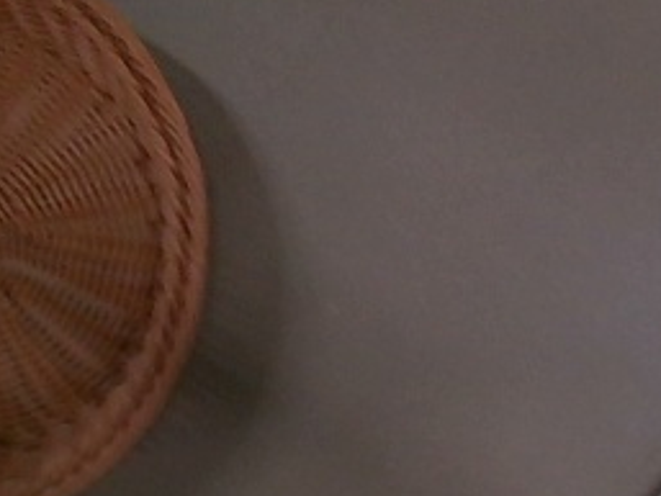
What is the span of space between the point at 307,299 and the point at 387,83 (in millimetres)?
121

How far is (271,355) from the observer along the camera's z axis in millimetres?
549

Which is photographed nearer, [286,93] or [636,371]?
[636,371]

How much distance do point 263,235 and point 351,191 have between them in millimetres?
52

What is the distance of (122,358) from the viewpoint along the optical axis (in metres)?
0.535

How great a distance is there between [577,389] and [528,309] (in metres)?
0.050

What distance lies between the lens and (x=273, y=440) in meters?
0.546

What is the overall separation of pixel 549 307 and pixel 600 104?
0.110 meters

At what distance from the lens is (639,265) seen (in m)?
0.509

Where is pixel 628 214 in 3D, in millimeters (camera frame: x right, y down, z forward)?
(156, -19, 512)

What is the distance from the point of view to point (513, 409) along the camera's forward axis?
1.703ft

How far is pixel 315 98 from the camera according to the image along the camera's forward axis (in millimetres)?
551

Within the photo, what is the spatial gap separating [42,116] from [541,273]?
267mm

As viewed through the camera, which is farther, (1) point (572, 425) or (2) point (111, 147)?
(2) point (111, 147)

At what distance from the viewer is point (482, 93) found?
20.97 inches

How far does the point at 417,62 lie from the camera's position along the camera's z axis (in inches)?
21.30

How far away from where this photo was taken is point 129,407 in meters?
0.505

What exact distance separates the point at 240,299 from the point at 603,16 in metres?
0.243

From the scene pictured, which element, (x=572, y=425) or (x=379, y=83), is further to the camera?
(x=379, y=83)

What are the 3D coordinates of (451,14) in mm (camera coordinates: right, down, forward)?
(65, -122, 539)

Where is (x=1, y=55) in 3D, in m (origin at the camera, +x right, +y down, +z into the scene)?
(-0.163, -0.095, 0.565)
